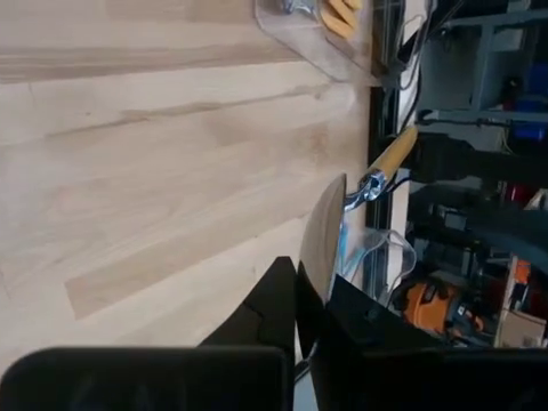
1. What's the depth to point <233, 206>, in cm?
Estimated at 49.6 centimetres.
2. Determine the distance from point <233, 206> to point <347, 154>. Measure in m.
0.273 metres
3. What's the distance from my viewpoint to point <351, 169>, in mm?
About 691 millimetres from the camera.
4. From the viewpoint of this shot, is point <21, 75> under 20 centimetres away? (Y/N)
N
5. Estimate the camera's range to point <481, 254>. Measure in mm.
Depth: 3095 millimetres.
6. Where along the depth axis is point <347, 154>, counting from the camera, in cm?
Somewhere near 67.1 centimetres.
